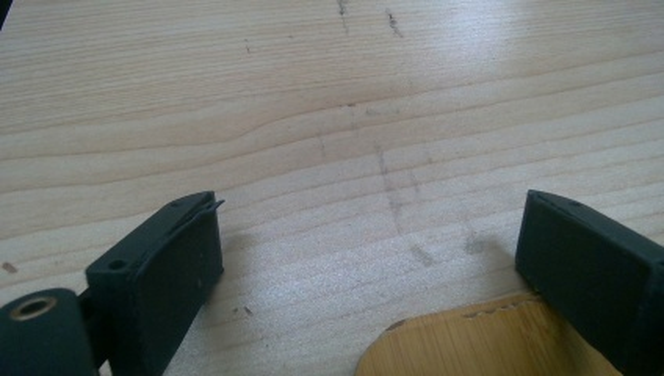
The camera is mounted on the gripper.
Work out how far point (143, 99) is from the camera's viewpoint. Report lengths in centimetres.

12.9

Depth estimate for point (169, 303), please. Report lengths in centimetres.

6.6

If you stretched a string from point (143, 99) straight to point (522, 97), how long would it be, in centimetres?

14.5

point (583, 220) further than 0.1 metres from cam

Nope

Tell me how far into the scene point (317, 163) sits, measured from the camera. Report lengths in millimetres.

116

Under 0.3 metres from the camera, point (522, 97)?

Yep

